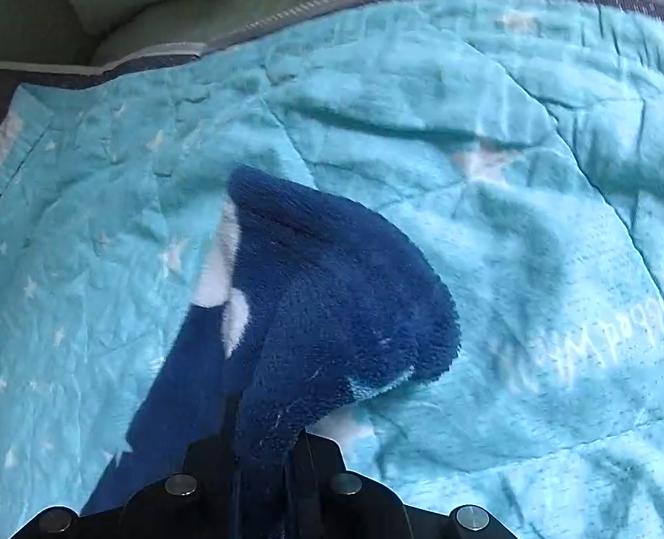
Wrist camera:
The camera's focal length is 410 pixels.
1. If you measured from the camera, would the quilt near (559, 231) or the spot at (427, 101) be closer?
quilt near (559, 231)
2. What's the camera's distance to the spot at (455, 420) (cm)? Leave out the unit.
10.6
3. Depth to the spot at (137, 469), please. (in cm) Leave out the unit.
15.1
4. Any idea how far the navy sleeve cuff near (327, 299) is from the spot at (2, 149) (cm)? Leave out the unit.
72.0
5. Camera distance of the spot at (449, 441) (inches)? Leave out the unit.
4.1
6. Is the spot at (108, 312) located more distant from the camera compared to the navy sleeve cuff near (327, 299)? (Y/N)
Y
